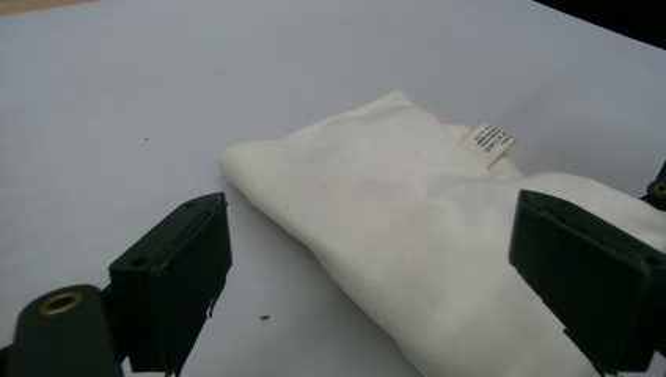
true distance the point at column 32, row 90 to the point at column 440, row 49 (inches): 13.1
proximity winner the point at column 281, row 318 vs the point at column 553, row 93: point at column 281, row 318
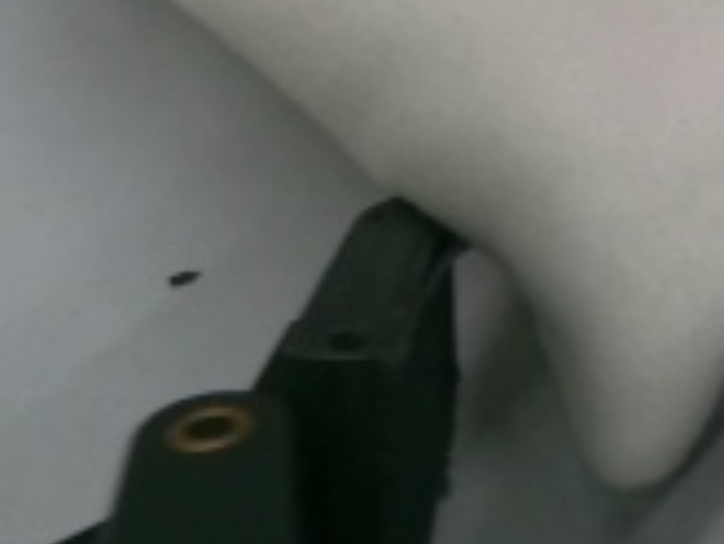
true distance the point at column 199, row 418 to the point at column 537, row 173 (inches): 1.4
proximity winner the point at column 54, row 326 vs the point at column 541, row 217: point at column 541, row 217
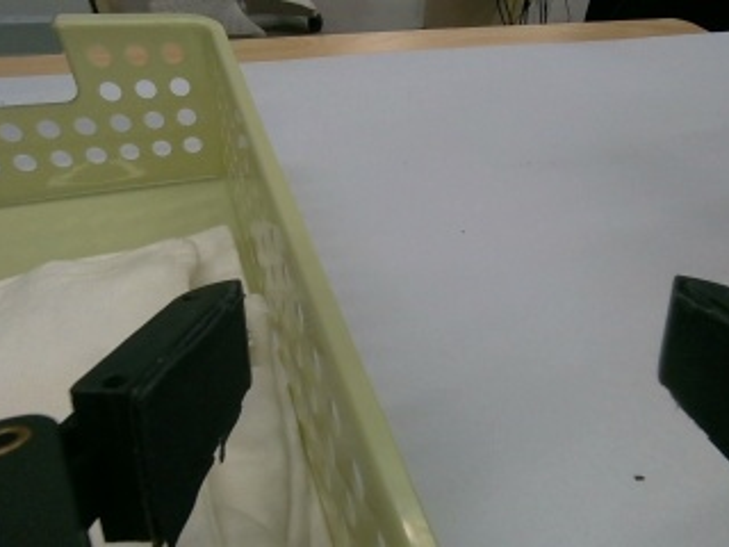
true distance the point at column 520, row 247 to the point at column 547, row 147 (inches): 4.3
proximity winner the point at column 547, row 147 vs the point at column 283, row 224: point at column 283, row 224
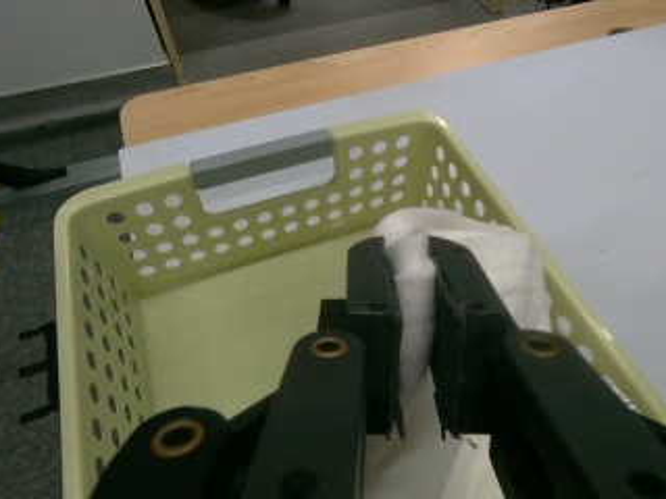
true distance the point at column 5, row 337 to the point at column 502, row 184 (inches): 42.2
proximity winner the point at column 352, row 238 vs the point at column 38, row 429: point at column 352, row 238
